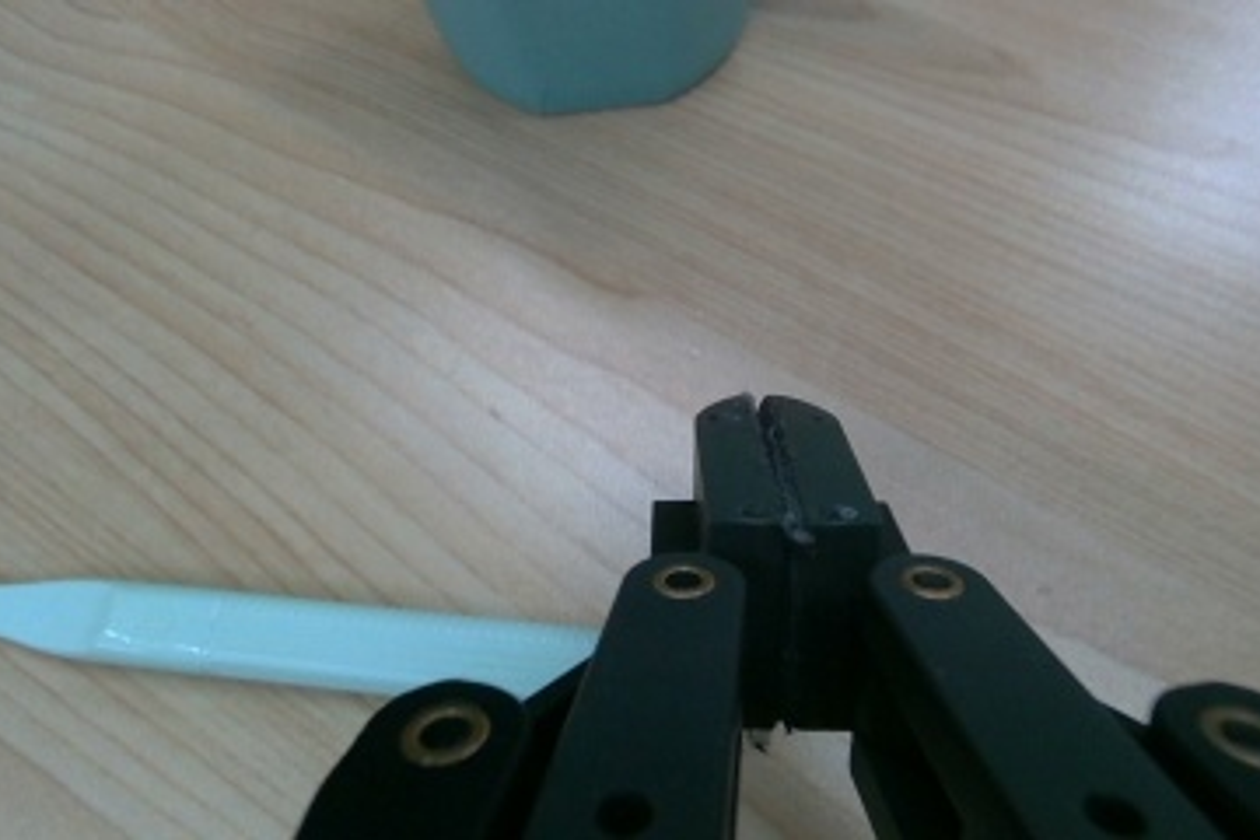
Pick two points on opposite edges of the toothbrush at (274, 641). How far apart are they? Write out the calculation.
Actual span ≈ 1.2 cm
Opposite edges: (271, 679), (279, 595)
Span in the image = √((279 − 271)² + (679 − 595)²) = 84 px
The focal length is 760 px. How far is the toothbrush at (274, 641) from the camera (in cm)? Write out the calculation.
Distance from the camera = focal length × actual span / span in the image = 760 × 1.2 / 84 = 10.9 cm
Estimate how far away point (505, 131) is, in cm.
16.5
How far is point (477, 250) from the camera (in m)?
0.152
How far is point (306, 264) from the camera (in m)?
0.152
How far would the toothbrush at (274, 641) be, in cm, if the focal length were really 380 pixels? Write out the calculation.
Distance from the camera = focal length × actual span / span in the image = 380 × 1.2 / 84 = 5.4 cm
